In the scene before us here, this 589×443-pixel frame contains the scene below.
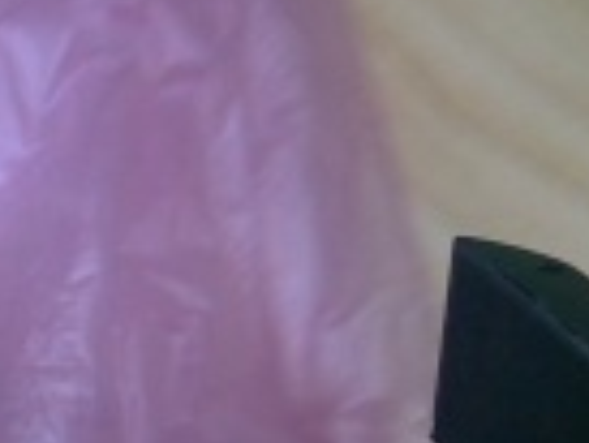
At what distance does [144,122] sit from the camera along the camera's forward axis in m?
0.143

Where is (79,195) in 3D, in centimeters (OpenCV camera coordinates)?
(-3.1, -0.4, 13.1)

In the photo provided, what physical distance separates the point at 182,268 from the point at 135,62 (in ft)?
0.138

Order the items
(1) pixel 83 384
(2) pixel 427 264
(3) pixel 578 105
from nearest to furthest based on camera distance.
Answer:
(1) pixel 83 384, (2) pixel 427 264, (3) pixel 578 105

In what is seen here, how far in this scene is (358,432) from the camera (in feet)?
0.356

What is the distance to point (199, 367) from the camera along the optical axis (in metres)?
0.115

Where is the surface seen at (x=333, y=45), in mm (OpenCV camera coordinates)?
(6, -30, 163)

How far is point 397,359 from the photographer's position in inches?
4.61

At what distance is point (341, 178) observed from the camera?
0.139 metres

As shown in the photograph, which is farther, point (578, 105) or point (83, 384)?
point (578, 105)

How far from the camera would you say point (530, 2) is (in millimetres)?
175

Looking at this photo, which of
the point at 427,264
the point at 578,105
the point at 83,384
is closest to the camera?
the point at 83,384

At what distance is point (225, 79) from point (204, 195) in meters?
0.025

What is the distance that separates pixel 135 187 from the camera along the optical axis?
13.4 cm

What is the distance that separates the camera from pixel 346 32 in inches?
6.54

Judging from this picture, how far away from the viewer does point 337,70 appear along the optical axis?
159 millimetres

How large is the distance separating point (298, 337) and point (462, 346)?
0.084ft

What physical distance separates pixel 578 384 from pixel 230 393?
44 millimetres

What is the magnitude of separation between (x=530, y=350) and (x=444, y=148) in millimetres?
72

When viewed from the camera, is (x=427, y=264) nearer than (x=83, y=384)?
No

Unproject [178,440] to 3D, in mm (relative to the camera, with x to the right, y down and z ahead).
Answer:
(-14, 25, 107)

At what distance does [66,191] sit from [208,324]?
30mm
